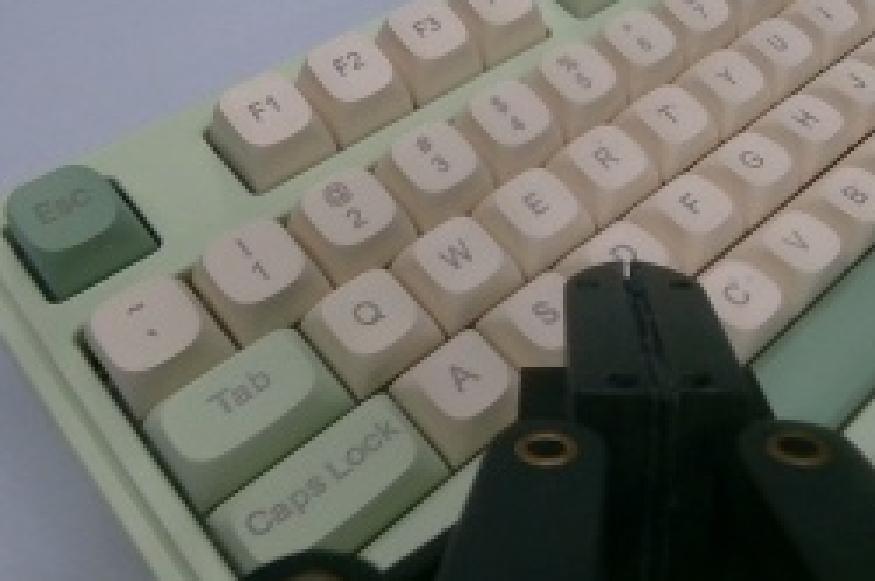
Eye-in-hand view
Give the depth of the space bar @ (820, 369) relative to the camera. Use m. 0.132 metres
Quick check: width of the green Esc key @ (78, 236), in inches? 0.7 inches
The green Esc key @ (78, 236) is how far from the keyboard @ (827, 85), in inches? 6.0 inches
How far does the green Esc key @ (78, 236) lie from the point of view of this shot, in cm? 12.5 centimetres
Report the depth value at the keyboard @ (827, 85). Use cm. 17.1 centimetres
